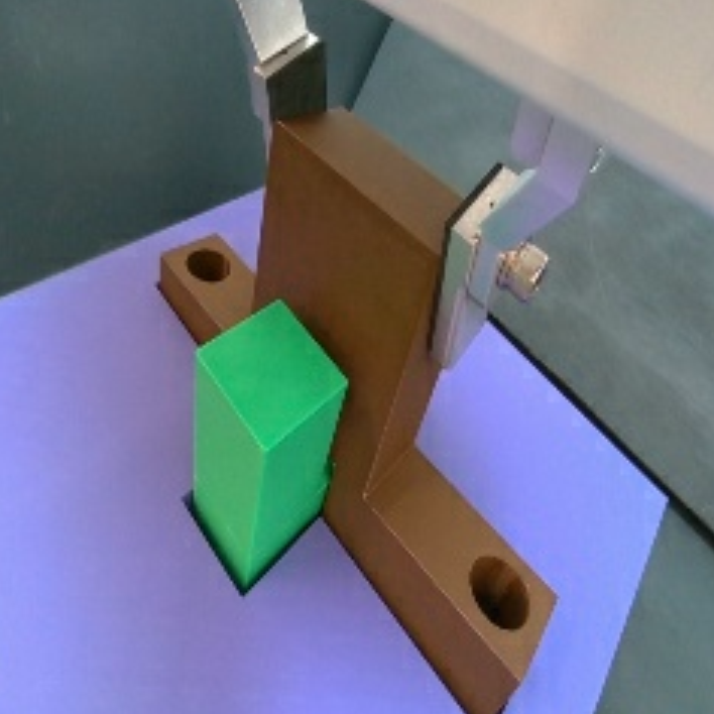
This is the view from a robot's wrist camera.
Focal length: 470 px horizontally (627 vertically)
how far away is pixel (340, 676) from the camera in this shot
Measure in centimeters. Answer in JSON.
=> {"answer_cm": 14.3}
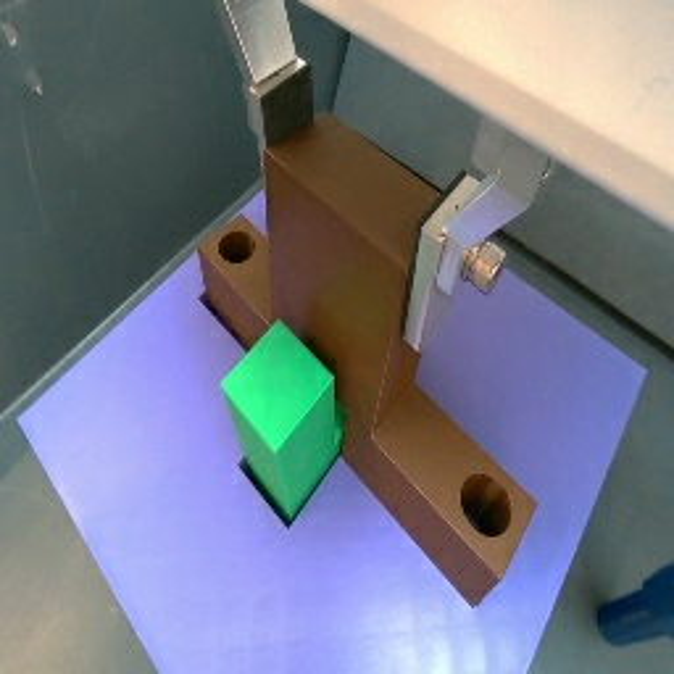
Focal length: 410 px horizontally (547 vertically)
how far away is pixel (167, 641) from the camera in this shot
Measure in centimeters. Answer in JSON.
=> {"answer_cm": 16.1}
